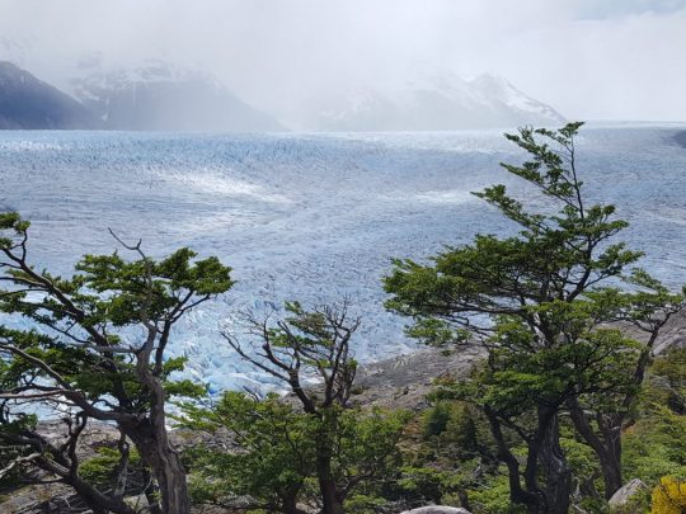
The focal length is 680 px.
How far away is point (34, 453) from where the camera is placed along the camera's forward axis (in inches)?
399

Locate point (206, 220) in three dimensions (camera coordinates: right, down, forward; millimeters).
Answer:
(-9800, -2680, 48228)

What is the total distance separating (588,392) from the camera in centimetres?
1275

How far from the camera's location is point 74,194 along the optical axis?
49.8 meters

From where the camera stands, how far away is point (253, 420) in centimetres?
1309

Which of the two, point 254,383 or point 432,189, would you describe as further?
point 432,189

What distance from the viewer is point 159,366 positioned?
10.1 metres

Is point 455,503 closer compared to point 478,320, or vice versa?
point 455,503

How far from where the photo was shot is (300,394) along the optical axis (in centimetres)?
1228

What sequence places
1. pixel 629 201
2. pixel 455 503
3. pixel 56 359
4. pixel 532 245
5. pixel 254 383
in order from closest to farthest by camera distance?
pixel 56 359, pixel 532 245, pixel 455 503, pixel 254 383, pixel 629 201

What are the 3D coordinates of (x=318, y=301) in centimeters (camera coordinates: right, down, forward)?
(-126, 222, 3426)

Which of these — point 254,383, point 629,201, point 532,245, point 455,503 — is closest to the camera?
point 532,245

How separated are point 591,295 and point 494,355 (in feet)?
8.03

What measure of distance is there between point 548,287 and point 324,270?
2508 centimetres

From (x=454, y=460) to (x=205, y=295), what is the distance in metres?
12.9

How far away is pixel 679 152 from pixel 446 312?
226 ft

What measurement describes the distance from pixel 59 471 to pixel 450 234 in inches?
1449

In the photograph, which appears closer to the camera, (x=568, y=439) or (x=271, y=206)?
(x=568, y=439)

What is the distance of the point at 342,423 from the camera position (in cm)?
1247

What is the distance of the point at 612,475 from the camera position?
13523 mm

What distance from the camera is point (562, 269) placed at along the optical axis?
14.5 m

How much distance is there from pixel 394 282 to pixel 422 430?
36.8ft

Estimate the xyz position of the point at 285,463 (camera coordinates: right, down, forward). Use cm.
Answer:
(-104, 369, 1222)
